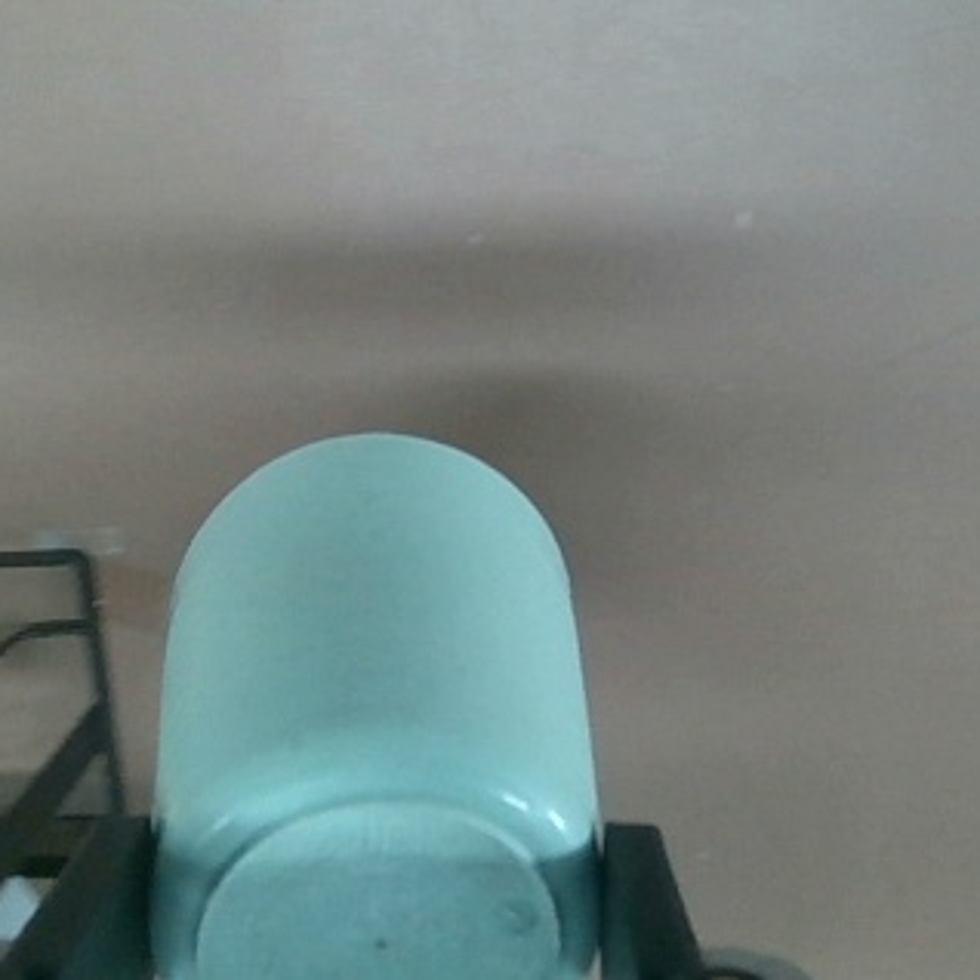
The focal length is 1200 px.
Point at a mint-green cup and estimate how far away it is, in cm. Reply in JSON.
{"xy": [377, 812], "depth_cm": 14.0}
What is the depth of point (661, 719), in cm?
44.3
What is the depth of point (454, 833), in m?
0.141
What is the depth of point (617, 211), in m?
0.395
